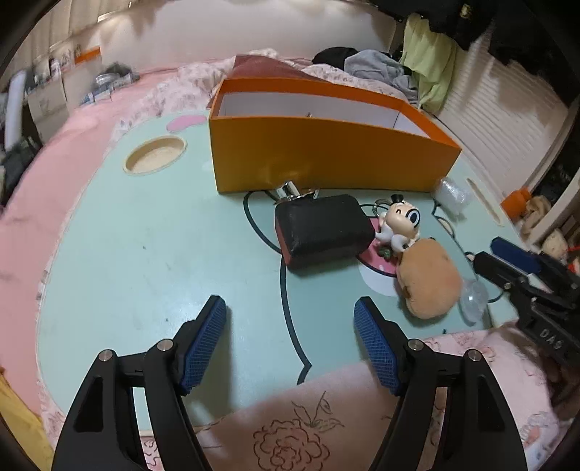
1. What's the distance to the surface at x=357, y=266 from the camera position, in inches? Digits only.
5.9
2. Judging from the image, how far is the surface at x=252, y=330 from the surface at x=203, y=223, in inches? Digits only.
3.4
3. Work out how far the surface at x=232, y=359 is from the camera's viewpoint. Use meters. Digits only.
0.106
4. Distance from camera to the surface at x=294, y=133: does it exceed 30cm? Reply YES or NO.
NO
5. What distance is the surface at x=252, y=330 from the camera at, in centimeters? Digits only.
11.7
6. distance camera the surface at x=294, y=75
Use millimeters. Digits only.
314
